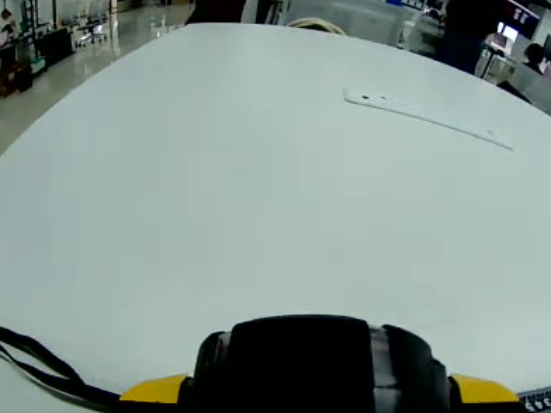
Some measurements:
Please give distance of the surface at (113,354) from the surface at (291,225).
Straight line: 13.9 centimeters.
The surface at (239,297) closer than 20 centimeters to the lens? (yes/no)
Yes.
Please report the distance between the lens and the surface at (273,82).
Somewhere near 40.0 centimeters.
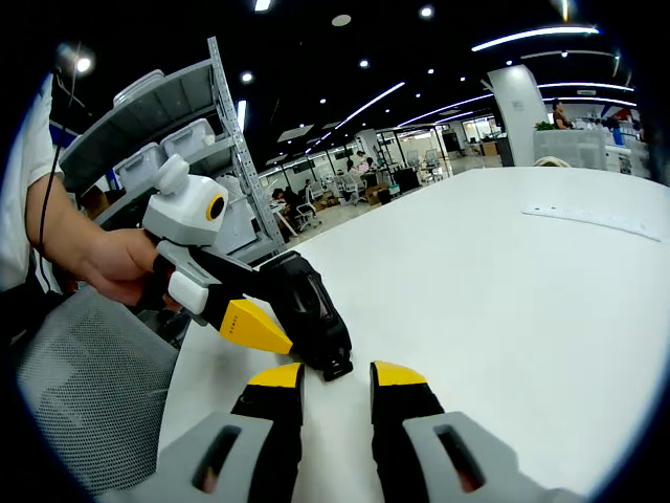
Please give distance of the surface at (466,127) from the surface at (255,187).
Straight line: 653.5 centimeters.
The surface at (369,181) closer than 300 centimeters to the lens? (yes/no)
No.
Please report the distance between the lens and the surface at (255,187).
Somewhere near 91.4 centimeters.
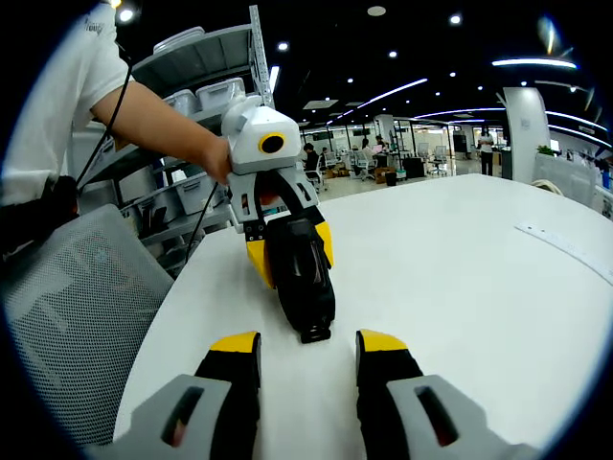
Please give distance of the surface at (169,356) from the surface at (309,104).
Straight line: 599.8 centimeters.
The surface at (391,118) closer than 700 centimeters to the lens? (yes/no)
Yes.
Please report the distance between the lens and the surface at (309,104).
Somewhere near 476.8 centimeters.
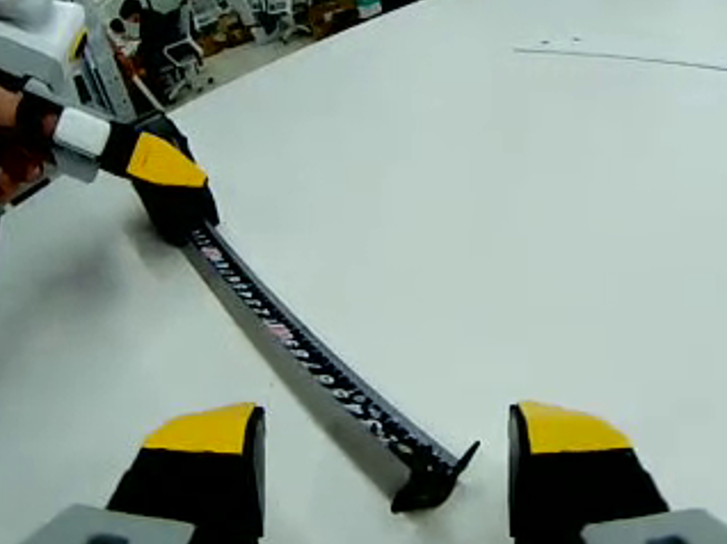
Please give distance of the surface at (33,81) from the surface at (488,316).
Straight line: 29.4 centimeters.
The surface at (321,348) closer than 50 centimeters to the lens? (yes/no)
Yes.
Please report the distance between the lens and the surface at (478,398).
Somewhere near 16.7 centimeters.
